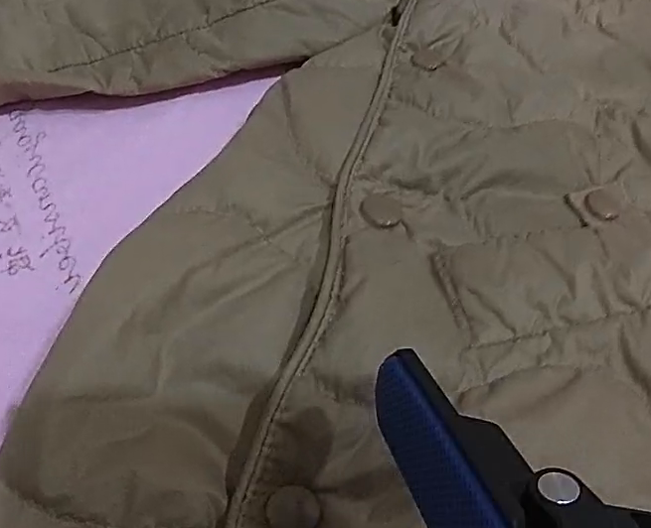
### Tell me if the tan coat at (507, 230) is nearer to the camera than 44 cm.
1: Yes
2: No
1: Yes

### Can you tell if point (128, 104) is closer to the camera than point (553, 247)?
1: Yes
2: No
2: No

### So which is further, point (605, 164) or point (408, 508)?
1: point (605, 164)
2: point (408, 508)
1: point (605, 164)

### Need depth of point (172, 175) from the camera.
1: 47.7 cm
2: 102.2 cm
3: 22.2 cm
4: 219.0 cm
3: 22.2 cm

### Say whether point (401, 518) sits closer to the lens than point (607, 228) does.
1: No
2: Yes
2: Yes

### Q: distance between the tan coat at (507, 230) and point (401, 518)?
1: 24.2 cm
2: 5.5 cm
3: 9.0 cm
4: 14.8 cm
3: 9.0 cm

